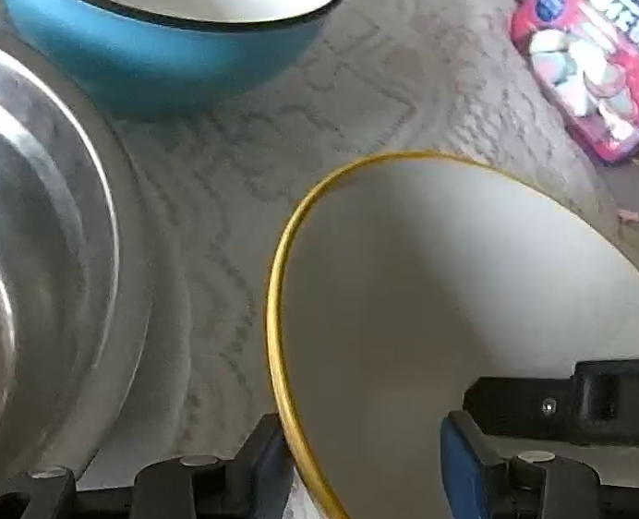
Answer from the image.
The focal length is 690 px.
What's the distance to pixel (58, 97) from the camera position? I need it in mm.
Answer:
176
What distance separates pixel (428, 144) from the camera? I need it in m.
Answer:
0.325
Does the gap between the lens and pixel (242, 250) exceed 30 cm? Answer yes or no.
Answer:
No
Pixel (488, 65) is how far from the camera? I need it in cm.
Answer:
38.0
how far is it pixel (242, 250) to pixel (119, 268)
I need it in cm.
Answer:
9.4
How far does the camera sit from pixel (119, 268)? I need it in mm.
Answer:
157
